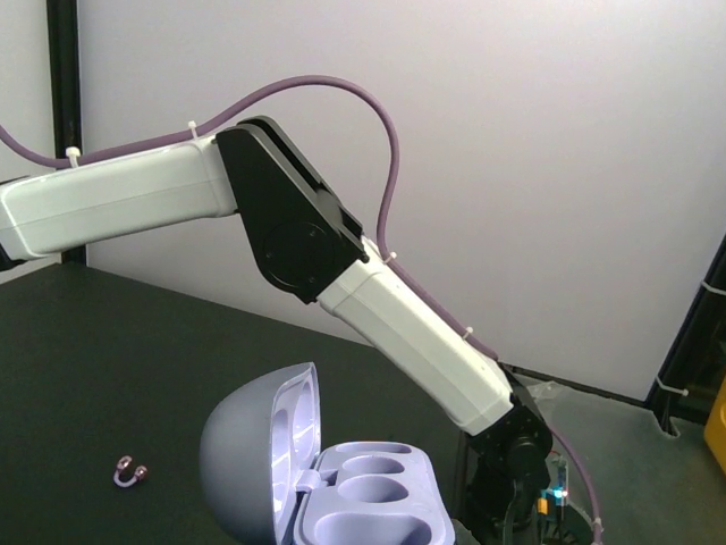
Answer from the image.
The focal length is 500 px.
Q: Along the viewing direction, how far away is the surface at (479, 316)?
1) 1667 millimeters 2) 761 millimeters 3) 1126 millimeters
A: 2
Q: What margin of depth does the surface at (58, 352) have over the surface at (407, 303)?
1) 256 millimeters 2) 464 millimeters
A: 1
Q: I'd like the distance from the camera to the surface at (396, 350).
1) 381 millimeters 2) 1316 millimeters 3) 708 millimeters
A: 1
Q: Please compute the straight-line distance between the surface at (546, 302) and the surface at (58, 352).
1) 668 millimeters 2) 437 millimeters
A: 1
Q: Could you figure out which of the surface at (225, 157) and the surface at (61, 429) is farther away?
1) the surface at (61, 429) 2) the surface at (225, 157)
A: 1
